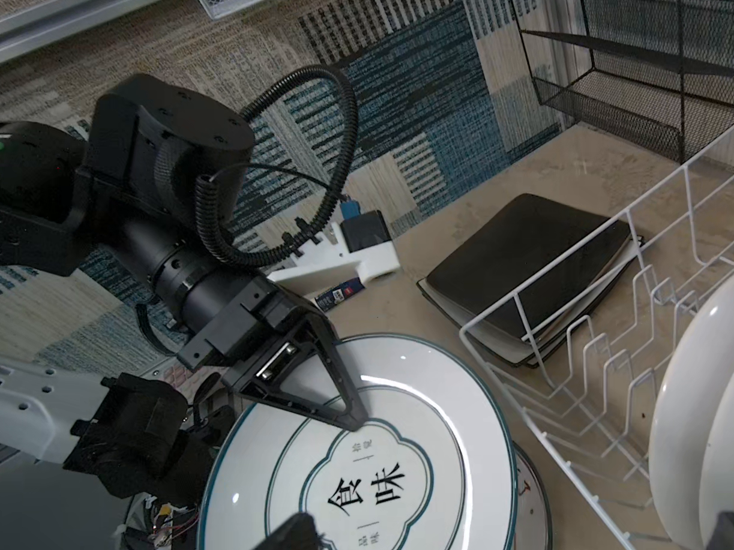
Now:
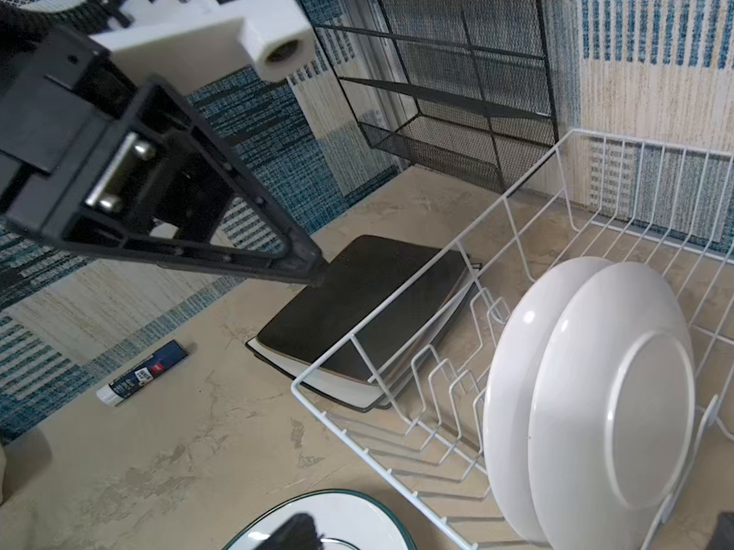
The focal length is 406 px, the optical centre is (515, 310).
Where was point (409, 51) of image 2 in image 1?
[593, 0]
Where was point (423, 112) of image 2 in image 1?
[597, 67]
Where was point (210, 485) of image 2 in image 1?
hidden
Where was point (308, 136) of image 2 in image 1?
[483, 91]
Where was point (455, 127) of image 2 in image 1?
[630, 84]
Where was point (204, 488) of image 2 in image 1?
hidden
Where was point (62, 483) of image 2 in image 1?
hidden
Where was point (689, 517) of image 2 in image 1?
out of view
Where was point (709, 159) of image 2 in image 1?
out of view
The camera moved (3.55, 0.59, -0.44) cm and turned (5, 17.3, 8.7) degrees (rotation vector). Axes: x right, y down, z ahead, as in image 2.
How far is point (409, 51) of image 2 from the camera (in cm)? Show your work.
Same point in image 1: (593, 0)
Lens distortion: small, but non-square pixels can throw off triangulation
Estimated depth: about 68.0 cm
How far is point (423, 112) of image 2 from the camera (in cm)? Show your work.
Same point in image 1: (597, 67)
Lens distortion: small, but non-square pixels can throw off triangulation
Estimated depth: about 73.1 cm
